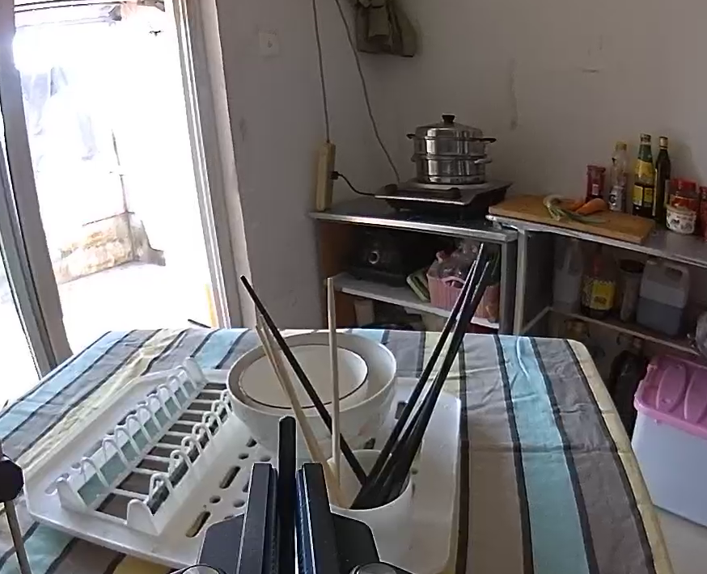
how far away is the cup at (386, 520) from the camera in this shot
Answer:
0.290 meters, roughly.
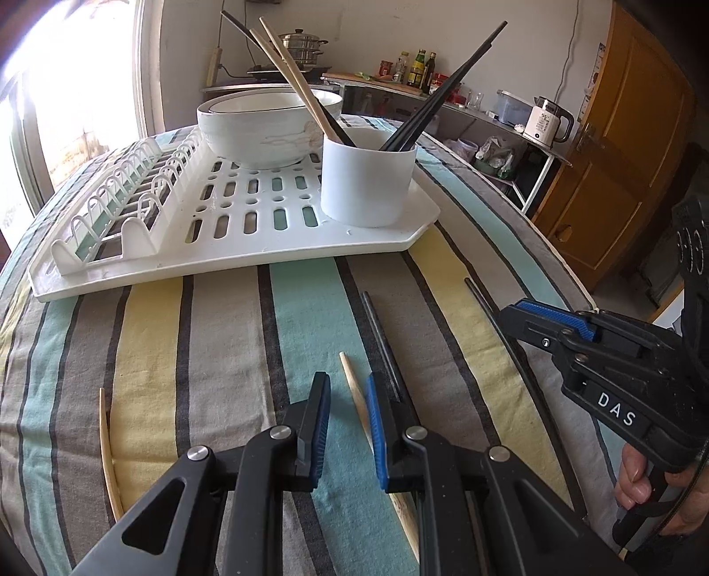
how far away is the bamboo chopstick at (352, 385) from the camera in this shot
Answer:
0.130 meters, roughly.
